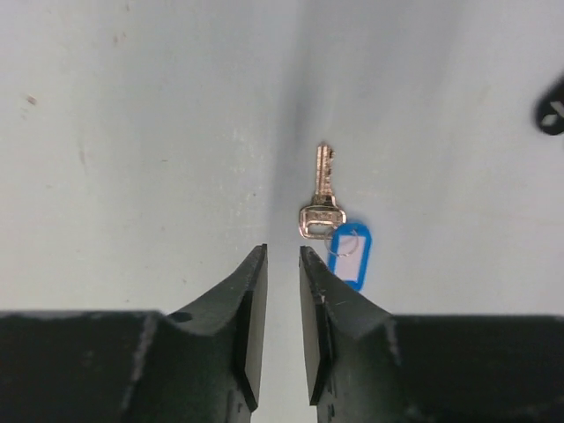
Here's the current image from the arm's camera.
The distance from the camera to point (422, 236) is 19.4 centimeters.
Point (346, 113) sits 17.6 centimeters from the camera.
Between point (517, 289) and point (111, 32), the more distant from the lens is point (517, 289).
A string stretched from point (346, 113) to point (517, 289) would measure 14.5 centimeters.
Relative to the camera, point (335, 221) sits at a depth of 19.3 centimeters.
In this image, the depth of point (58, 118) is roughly 18.5 centimeters.
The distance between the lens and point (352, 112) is 17.5 centimeters.
